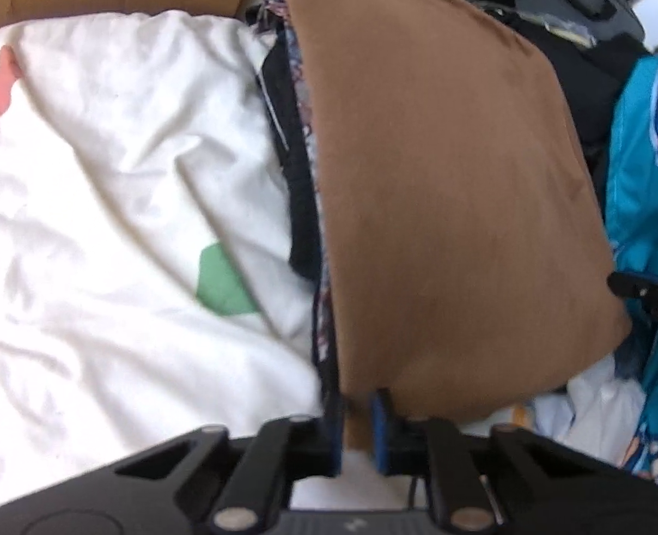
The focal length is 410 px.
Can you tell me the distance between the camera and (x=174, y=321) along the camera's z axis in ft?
0.591

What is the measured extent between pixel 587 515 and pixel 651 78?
0.379m

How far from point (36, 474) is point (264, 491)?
144mm

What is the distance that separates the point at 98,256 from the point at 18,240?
2.03 inches

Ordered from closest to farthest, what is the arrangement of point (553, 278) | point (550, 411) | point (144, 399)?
1. point (144, 399)
2. point (553, 278)
3. point (550, 411)

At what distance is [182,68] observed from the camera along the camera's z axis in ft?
0.838

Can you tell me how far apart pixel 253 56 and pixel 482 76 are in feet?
0.568

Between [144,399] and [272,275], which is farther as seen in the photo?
[272,275]

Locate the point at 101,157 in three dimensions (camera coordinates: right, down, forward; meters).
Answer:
(-0.136, -0.068, 0.207)

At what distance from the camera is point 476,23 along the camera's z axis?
0.895ft

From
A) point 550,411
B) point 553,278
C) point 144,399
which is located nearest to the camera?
point 144,399

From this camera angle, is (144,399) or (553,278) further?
(553,278)

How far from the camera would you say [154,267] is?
187 mm

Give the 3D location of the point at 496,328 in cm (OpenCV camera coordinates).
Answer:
(8.4, 3.0, 18.9)

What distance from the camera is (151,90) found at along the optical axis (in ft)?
0.789

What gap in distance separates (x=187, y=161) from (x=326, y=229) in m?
0.117

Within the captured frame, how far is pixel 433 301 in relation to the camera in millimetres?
175

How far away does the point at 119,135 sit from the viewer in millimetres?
218

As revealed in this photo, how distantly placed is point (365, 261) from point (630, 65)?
49.9cm

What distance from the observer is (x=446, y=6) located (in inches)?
10.14

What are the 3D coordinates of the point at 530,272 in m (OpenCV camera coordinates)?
(0.110, 0.001, 0.201)

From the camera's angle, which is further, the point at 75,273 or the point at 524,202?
the point at 524,202

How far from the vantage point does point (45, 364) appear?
0.490 ft
